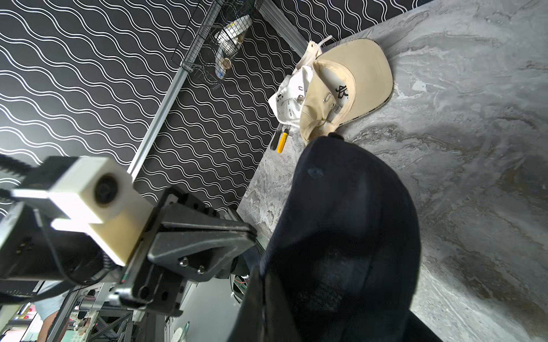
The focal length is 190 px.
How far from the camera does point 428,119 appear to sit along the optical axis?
1.164ft

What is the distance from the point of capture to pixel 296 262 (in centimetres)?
9.1

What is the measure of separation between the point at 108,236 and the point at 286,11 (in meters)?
0.88

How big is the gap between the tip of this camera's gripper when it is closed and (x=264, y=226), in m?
0.53

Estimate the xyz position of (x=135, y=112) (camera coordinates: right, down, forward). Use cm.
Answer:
(-42.0, -16.4, 61.6)

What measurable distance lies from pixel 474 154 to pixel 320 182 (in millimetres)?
334

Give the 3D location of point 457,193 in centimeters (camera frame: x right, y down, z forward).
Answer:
(28.5, 3.6, 28.3)

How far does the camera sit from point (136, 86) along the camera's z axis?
1.985 feet

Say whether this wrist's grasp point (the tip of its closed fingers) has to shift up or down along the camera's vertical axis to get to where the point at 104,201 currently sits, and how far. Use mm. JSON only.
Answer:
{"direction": "up", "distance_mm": 29}

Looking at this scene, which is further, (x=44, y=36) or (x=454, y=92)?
(x=44, y=36)

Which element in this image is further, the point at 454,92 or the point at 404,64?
the point at 404,64

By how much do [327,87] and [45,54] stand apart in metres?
0.74

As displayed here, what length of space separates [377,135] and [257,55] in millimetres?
576

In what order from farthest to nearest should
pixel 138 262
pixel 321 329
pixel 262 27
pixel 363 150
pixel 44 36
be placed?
pixel 262 27 → pixel 44 36 → pixel 138 262 → pixel 363 150 → pixel 321 329

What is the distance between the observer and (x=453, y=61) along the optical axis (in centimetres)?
36.0

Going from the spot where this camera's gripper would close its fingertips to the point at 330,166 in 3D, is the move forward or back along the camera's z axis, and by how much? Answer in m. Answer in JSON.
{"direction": "forward", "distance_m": 0.017}

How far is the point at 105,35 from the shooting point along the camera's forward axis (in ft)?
1.80

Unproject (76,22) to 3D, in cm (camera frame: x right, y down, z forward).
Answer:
(-51.1, -36.7, 51.7)

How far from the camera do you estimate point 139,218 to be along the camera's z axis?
6.54 inches

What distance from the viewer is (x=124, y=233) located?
0.15 m

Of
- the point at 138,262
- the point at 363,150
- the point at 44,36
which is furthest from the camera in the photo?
the point at 44,36

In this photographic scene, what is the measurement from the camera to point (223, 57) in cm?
59.5

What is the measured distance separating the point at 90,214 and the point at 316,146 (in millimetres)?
148

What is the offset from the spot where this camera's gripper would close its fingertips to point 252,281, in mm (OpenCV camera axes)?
(-6, -6, -15)

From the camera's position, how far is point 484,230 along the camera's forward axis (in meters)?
0.25

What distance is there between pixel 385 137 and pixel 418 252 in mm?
371

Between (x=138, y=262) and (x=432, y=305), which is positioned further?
(x=432, y=305)
